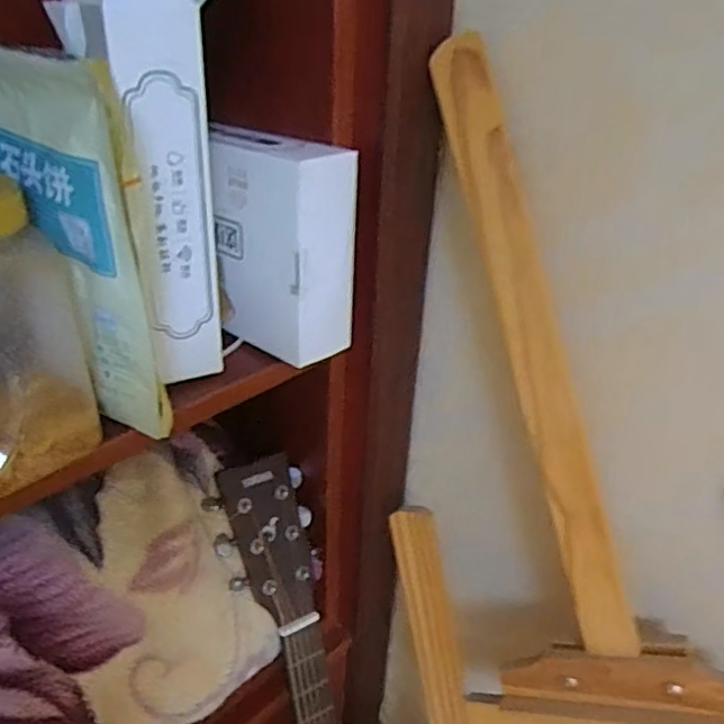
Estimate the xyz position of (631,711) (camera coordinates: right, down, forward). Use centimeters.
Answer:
(19.9, 25.9, 47.0)

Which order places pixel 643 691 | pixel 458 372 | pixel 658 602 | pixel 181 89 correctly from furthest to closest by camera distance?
1. pixel 458 372
2. pixel 658 602
3. pixel 643 691
4. pixel 181 89

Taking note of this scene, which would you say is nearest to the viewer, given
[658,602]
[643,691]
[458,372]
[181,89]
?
[181,89]

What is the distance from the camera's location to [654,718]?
0.464 m

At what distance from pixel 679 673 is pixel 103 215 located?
47.9cm

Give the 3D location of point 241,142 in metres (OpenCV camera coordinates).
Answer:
(-0.089, -0.159, 0.485)

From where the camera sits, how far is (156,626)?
20.80 inches

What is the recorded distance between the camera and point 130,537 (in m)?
0.535

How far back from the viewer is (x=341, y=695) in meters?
0.775

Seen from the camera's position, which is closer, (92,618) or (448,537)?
(92,618)

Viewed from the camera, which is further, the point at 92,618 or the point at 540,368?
the point at 92,618

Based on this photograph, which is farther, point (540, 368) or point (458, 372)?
point (458, 372)

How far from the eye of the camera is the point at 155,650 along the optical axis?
1.740 ft

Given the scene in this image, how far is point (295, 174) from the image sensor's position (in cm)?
43.3

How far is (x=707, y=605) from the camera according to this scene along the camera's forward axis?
486 millimetres

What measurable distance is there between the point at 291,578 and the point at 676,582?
33.3cm

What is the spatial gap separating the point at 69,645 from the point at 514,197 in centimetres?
49.8

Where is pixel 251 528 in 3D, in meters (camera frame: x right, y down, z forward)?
(-0.106, 0.160, 0.601)

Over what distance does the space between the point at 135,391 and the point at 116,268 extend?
8.6 cm

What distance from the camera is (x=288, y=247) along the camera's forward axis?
0.465 metres

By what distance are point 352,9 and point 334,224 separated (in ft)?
0.443

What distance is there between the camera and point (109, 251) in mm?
352

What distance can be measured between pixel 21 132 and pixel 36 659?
405 millimetres
